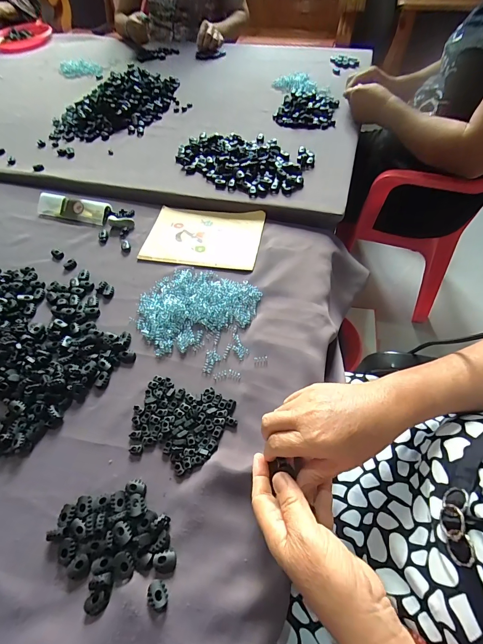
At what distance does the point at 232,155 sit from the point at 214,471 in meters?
0.610

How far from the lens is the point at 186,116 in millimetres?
871

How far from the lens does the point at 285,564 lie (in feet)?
0.854

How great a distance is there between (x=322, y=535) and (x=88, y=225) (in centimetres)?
64.6

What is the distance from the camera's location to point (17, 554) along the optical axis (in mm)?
337

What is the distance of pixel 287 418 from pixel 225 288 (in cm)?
25.8

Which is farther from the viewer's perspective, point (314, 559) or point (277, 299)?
point (277, 299)

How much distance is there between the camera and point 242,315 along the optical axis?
49.0cm

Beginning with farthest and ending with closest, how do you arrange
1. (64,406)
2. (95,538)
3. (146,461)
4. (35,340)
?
(35,340)
(64,406)
(146,461)
(95,538)

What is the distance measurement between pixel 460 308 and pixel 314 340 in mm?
1186

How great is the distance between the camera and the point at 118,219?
0.622 meters

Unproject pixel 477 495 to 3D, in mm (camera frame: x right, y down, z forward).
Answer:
(188, 138, 257)

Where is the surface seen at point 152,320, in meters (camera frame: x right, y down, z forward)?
(-0.135, -0.003, 0.488)

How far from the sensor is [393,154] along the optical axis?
0.800 metres

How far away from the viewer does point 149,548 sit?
321mm

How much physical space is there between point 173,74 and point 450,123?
834 mm

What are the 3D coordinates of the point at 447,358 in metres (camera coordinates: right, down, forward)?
(0.223, 0.039, 0.350)

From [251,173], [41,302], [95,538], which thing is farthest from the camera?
[251,173]

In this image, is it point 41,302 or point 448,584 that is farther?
point 41,302

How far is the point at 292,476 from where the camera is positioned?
12.34 inches

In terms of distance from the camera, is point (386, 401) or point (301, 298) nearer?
point (386, 401)

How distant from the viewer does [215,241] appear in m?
0.595

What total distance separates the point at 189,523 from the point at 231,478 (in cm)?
6.0
